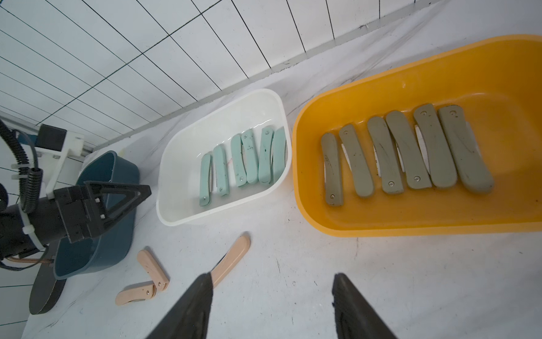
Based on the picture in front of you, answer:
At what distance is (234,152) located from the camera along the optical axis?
0.37m

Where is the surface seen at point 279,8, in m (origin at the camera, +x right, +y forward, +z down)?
(0.015, 0.343, -0.253)

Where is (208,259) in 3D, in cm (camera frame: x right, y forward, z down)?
(-10.1, 33.3, 13.4)

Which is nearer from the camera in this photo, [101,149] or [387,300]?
[387,300]

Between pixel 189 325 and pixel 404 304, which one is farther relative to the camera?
pixel 404 304

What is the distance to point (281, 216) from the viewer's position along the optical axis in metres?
0.30

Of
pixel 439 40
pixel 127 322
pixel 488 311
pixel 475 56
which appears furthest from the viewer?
pixel 127 322

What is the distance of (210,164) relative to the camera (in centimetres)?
39.3

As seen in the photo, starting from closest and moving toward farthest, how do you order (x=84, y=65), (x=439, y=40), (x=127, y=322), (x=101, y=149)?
(x=439, y=40)
(x=127, y=322)
(x=84, y=65)
(x=101, y=149)

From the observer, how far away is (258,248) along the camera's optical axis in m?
0.30

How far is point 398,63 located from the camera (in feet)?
0.99

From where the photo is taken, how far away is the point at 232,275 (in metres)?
0.30

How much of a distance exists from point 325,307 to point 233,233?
0.531 feet

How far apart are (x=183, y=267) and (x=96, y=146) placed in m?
0.62

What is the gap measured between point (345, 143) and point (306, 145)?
0.179ft

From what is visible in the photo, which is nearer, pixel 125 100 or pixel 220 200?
pixel 220 200

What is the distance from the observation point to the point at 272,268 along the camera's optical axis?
0.28 m

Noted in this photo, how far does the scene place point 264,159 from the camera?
335 millimetres

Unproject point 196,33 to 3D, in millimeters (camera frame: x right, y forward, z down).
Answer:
(-139, 380, -235)

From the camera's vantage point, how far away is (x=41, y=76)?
46.2cm

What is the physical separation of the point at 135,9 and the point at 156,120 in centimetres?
29.1

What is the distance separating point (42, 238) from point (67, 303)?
13.35 inches

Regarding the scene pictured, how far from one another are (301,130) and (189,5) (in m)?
0.28
